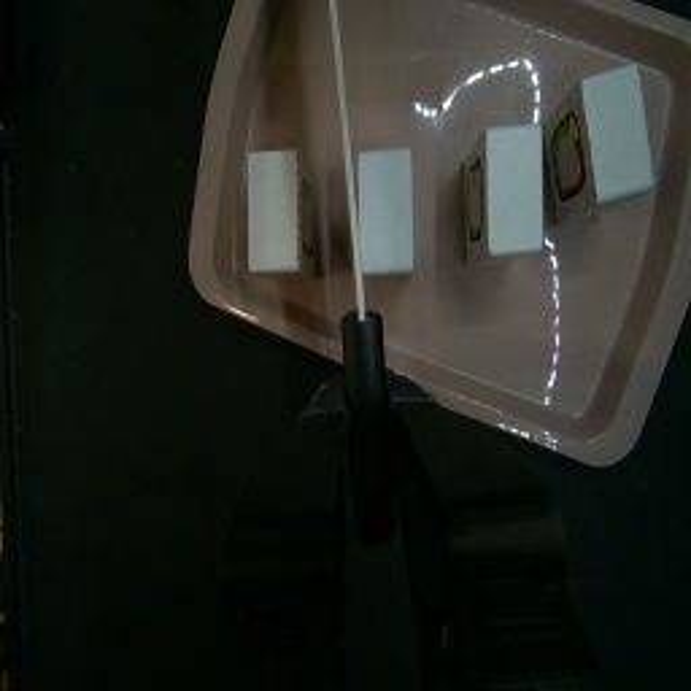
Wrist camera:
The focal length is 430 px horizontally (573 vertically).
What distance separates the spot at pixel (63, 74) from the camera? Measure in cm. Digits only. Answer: 22.4
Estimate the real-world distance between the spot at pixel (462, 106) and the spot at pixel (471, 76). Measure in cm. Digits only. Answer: 1.1
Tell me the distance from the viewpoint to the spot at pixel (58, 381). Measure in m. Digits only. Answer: 0.225
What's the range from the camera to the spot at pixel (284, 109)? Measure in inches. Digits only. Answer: 8.2
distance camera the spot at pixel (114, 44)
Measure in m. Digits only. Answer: 0.222
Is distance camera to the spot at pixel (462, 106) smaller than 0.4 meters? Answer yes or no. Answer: Yes.
